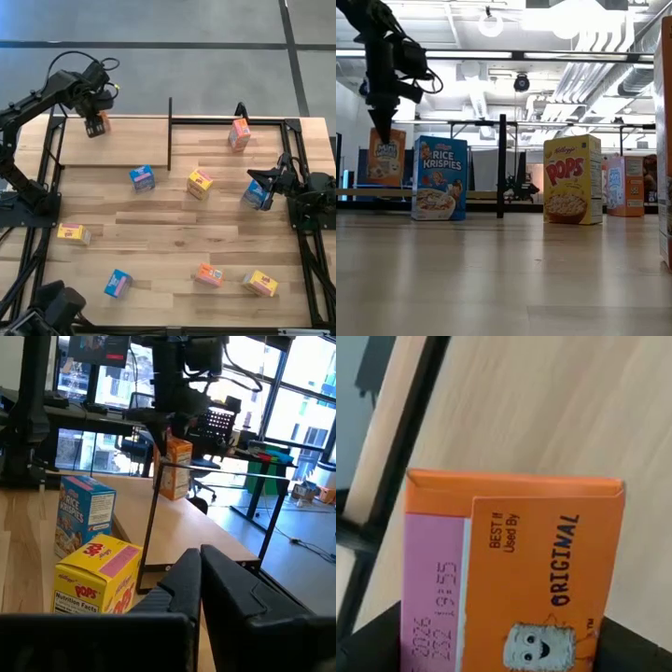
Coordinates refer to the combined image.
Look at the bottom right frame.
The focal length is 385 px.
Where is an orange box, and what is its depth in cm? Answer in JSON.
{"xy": [506, 629], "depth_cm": 7.4}
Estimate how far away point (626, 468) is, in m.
0.183
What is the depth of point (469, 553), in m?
0.071
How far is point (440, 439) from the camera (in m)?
0.199
